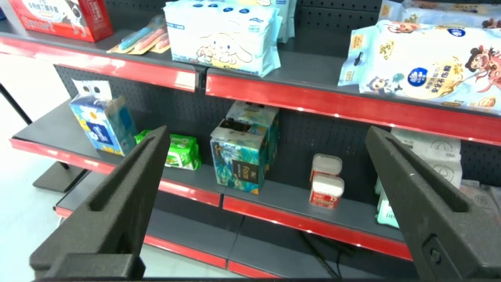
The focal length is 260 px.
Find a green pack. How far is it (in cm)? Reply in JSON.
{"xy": [183, 157], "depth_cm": 76.5}
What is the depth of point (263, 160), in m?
0.713
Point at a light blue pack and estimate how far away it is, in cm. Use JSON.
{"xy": [223, 34], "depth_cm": 44.5}
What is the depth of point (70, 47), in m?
0.567
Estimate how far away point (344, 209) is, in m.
0.730
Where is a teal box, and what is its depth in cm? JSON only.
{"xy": [237, 146], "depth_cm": 64.4}
